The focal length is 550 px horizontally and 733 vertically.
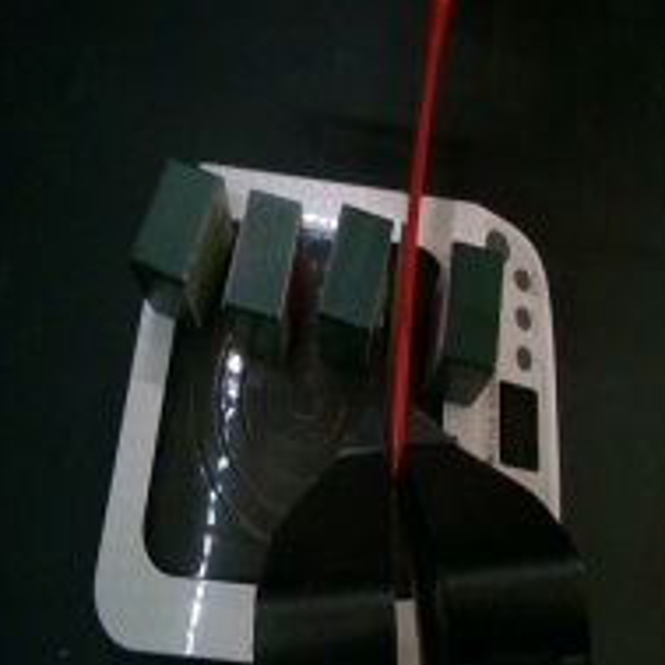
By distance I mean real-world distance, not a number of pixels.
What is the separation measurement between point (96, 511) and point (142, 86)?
155mm

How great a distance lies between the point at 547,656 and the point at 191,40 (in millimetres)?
281

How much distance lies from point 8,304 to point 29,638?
10.3cm

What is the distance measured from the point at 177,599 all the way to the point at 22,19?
0.770ft

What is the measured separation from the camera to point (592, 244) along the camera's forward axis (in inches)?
10.10

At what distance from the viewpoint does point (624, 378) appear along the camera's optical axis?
0.780ft

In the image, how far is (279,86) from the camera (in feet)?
0.923

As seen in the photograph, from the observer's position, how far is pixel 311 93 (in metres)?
0.281

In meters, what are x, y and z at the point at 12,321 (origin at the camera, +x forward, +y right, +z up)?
(0.244, -0.135, 0.003)

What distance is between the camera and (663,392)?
0.775 feet

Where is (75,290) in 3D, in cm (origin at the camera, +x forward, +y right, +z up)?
(24.8, -11.0, 1.4)

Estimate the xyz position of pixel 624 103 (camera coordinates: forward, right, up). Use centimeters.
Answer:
(28.4, 15.8, 9.3)

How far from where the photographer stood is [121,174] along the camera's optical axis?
0.265m

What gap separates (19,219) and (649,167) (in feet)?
1.002

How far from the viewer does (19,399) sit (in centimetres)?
23.5

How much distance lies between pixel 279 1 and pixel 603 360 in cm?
21.5

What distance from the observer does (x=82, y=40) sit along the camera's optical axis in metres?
0.288

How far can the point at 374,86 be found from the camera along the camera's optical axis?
11.09 inches
